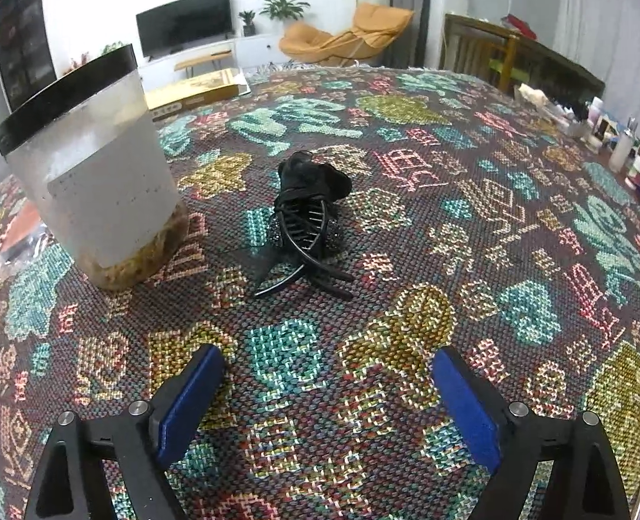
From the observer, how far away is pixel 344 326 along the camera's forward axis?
12.1cm

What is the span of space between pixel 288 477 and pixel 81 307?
14.8cm

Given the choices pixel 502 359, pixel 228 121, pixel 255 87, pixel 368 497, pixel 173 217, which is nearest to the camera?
pixel 368 497

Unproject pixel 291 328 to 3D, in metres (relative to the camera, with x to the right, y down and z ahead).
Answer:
(-0.012, 0.030, 0.121)

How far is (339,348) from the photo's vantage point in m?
0.114

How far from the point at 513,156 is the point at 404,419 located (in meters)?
0.274

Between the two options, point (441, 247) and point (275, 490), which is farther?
point (441, 247)

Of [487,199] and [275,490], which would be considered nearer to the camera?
[275,490]

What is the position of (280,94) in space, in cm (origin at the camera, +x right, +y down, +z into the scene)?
(-5.1, -20.9, 31.5)

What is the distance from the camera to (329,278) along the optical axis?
0.449 feet

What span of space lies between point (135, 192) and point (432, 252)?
6.13 inches

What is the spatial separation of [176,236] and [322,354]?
107 millimetres

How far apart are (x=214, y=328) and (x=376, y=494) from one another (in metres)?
0.098

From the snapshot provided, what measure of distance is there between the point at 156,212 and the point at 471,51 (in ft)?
7.399

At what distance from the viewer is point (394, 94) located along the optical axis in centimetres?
31.9

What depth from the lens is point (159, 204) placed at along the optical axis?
5.18 inches

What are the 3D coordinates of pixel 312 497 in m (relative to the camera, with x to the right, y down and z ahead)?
(-0.003, 0.084, 0.076)

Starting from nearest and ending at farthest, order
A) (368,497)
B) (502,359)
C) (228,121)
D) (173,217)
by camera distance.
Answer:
1. (368,497)
2. (502,359)
3. (173,217)
4. (228,121)

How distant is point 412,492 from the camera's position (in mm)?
74

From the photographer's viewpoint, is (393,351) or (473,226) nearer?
(393,351)

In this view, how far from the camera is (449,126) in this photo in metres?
0.260

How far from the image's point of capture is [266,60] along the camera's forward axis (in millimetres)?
2062

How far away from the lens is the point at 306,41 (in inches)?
59.08
